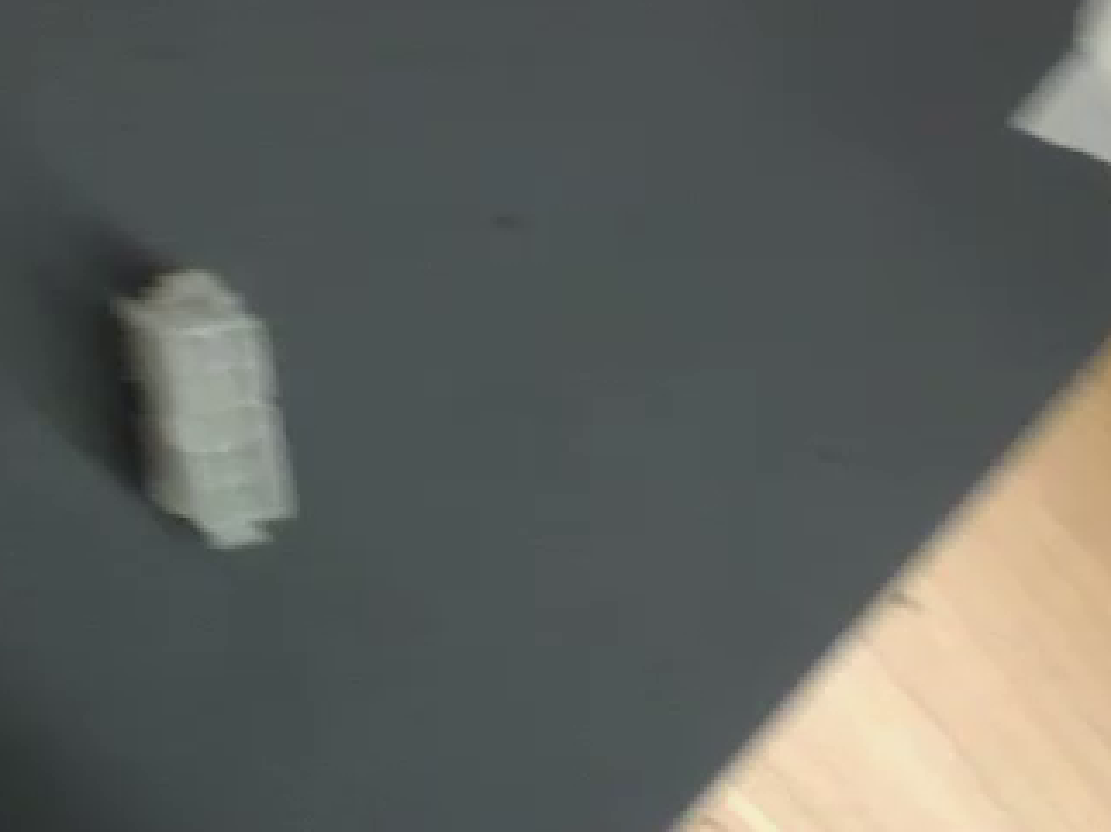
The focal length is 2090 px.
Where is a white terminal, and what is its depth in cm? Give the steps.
Position in the image: (212, 433)
Opposite edges: (184, 271), (231, 546)
Span in the image = sqrt((231 - 184)^2 + (546 - 271)^2) = 279 px
Actual span: about 3.2 cm
Distance from the camera = focal length * actual span / span in the image = 2090 * 3.2 / 279 = 24.0 cm
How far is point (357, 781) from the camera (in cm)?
27.2
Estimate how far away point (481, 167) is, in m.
0.259
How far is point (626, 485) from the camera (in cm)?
27.4
